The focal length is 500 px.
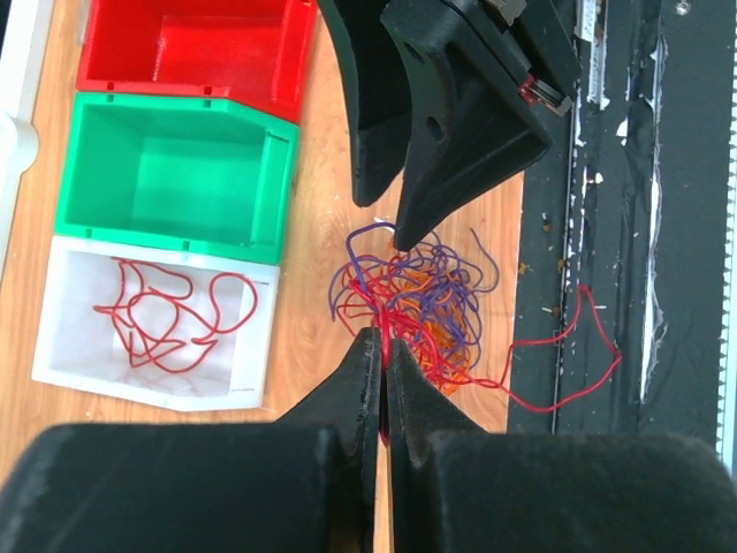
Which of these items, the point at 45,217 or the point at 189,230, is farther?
the point at 45,217

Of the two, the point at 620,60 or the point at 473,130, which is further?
the point at 620,60

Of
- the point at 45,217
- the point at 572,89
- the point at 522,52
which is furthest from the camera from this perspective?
the point at 45,217

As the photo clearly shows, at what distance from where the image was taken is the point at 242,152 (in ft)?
1.529

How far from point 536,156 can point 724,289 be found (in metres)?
0.271

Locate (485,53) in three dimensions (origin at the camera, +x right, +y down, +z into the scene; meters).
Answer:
(0.032, -0.061, 0.135)

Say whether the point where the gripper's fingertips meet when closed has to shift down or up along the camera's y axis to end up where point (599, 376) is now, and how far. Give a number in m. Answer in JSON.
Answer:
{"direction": "down", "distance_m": 0.060}

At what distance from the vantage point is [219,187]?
1.540 ft

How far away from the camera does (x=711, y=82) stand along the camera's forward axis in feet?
1.245

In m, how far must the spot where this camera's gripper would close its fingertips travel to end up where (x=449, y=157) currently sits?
0.076

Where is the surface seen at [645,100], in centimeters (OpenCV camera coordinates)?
(22.3, -14.2, 39.1)

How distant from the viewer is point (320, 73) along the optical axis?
455 mm

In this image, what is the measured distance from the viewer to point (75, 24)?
20.40 inches

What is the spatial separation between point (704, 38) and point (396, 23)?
381 millimetres

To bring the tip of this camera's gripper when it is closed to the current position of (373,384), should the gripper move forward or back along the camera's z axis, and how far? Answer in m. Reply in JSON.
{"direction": "back", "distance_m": 0.048}

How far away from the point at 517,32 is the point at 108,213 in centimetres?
41.9

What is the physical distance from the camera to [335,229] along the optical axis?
444 millimetres

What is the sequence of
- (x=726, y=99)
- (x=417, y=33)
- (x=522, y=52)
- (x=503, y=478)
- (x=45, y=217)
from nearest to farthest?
(x=503, y=478)
(x=417, y=33)
(x=522, y=52)
(x=726, y=99)
(x=45, y=217)

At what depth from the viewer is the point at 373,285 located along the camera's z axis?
427 mm

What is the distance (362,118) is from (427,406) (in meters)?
0.143

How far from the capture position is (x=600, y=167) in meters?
0.398

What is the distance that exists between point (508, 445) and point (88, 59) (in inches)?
19.47

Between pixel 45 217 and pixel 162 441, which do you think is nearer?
pixel 162 441

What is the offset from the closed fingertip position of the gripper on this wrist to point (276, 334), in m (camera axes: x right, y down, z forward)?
(-0.087, 0.032, 0.301)

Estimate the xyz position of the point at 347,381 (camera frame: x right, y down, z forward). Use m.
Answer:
(-0.004, 0.022, 0.102)

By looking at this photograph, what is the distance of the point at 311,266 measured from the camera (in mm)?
447
